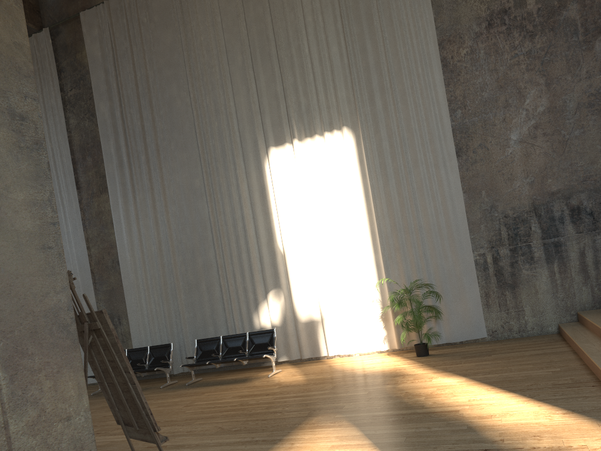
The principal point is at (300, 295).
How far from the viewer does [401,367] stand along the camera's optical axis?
8.15 m

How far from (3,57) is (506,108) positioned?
8259mm

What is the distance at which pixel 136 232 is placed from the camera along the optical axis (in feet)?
38.5

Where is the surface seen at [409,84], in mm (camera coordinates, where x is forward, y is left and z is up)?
(9466, -2009, 3871)

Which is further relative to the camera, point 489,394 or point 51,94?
point 51,94

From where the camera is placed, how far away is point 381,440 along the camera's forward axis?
4632 millimetres

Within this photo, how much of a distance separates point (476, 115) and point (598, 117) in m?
1.93

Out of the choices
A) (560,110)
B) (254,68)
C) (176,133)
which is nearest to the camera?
(560,110)

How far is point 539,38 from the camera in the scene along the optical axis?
880 centimetres

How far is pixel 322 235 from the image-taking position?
33.6 feet

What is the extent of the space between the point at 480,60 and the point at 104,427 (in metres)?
8.70

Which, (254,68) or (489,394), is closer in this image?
(489,394)

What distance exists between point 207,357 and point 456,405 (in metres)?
6.05

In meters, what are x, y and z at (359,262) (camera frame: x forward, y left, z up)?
(10.01, -1.14, 0.63)

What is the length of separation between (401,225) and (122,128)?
6.74m

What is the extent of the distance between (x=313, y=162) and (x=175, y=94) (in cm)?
360

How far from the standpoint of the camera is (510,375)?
6.37m

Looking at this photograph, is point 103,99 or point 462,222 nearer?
point 462,222

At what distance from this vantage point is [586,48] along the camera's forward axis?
8565mm

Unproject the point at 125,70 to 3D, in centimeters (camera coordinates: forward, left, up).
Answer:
(1166, 396, 509)

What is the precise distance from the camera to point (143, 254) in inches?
464

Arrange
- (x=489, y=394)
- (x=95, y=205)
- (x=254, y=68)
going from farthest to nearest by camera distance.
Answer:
(x=95, y=205), (x=254, y=68), (x=489, y=394)

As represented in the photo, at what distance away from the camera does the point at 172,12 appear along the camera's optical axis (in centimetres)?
1113
